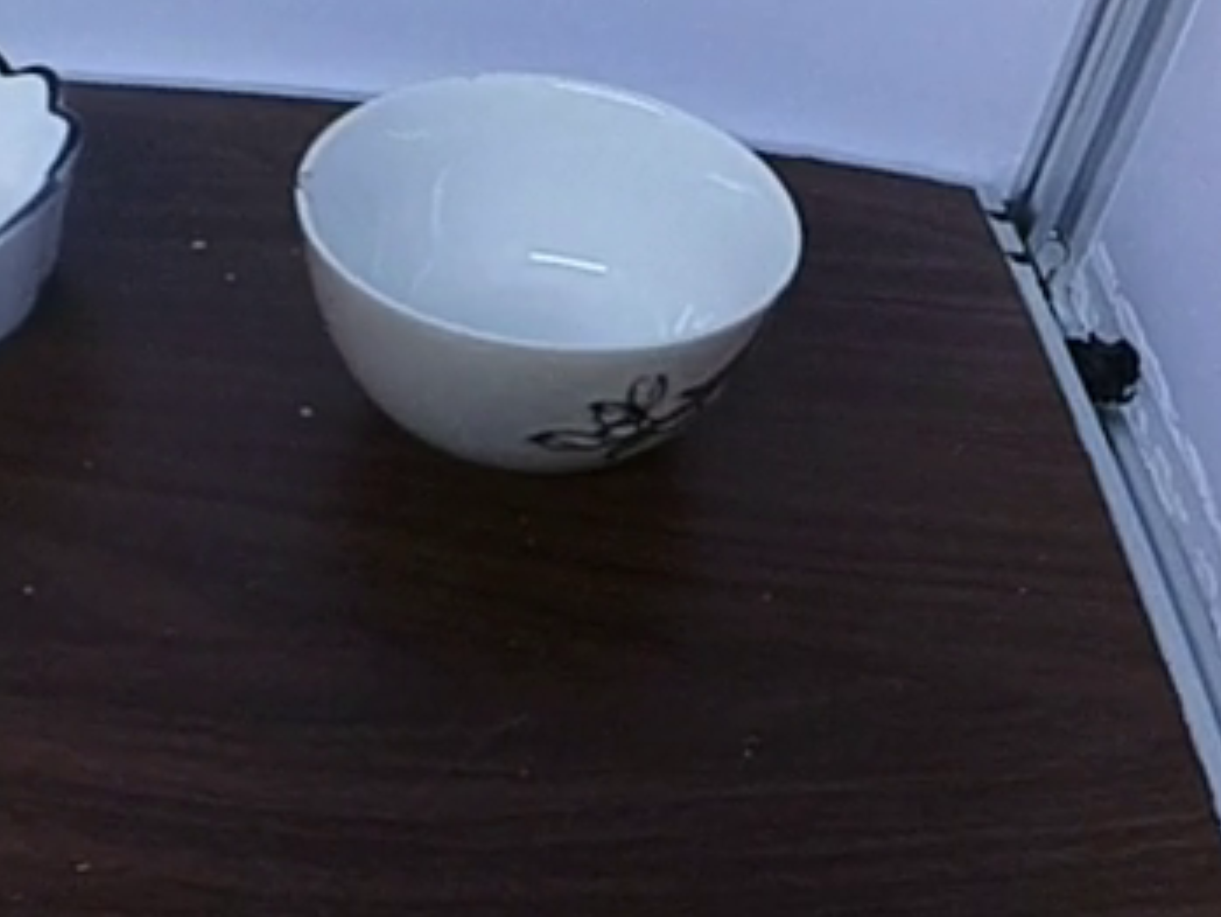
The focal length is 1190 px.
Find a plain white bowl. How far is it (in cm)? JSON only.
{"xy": [547, 257], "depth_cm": 31.3}
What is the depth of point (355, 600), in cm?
25.4
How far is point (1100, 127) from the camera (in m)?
0.454
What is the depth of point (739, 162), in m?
0.297
